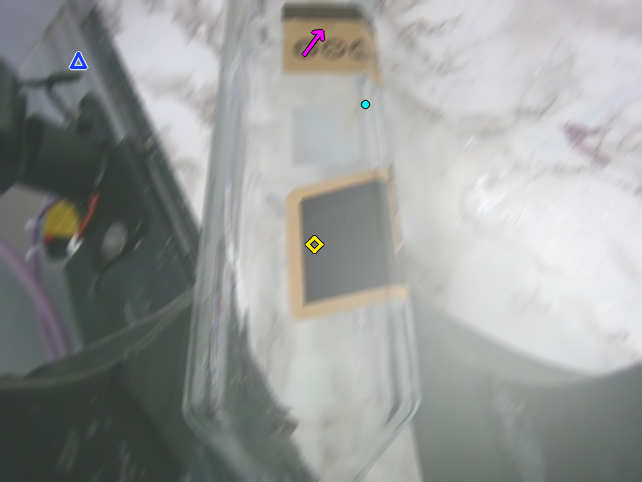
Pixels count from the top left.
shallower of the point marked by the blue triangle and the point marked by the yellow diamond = The point marked by the yellow diamond
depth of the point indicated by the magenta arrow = 5.8 inches
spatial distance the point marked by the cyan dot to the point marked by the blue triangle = 18.5 inches
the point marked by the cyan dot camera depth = 5.4 inches
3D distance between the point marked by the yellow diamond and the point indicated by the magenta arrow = 3.4 inches
